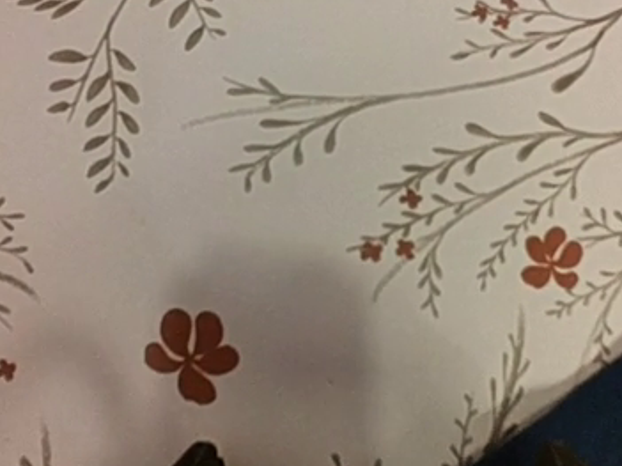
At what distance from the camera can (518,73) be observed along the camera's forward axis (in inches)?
4.98

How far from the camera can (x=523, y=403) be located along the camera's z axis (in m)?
0.112

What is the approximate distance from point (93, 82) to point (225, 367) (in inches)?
2.46

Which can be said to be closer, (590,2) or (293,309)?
(293,309)

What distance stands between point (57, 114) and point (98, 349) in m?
0.047

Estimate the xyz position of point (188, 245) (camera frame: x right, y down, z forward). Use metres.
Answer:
(-0.023, 0.003, 0.112)

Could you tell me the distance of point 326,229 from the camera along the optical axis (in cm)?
11.5

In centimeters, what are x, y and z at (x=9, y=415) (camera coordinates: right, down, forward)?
(-5.7, 3.5, 10.2)

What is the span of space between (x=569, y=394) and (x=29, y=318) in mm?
107

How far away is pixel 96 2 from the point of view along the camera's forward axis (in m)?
0.120

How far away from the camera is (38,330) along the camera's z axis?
106mm

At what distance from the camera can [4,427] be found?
0.102 metres

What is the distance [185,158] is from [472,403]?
2.86 inches

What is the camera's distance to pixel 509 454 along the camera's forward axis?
10.8 centimetres

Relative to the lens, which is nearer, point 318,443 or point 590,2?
point 318,443

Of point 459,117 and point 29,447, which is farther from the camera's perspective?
point 459,117

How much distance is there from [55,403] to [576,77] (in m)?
0.131

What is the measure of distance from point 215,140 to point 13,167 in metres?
0.042

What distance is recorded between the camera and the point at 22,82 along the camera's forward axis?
11.5 cm

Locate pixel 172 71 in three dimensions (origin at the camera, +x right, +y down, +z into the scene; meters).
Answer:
(-0.029, -0.032, 0.119)

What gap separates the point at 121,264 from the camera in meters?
0.110
